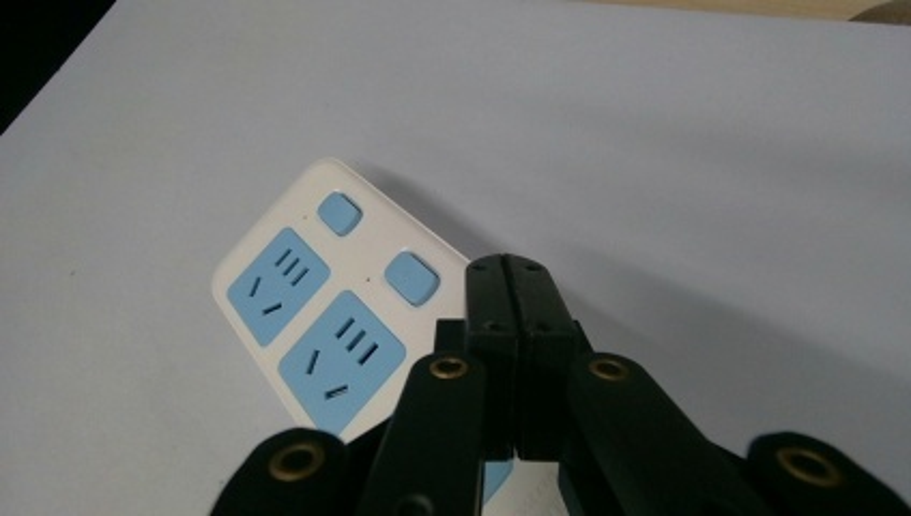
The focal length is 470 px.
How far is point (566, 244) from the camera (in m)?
0.161
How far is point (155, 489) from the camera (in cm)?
18.2
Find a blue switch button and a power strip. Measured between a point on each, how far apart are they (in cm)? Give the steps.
Blue switch button: at (413, 278), depth: about 14.2 cm
Power strip: at (340, 278), depth: about 15.3 cm
Gap in the image plane: about 2.5 cm
Depth gap = 15.3 - 14.2 = 1.1 cm
Straight-line distance = sqrt(gap in the image plane^2 + depth gap^2) = sqrt(2.5^2 + 1.1^2) = 2.7 cm
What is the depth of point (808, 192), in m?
0.139
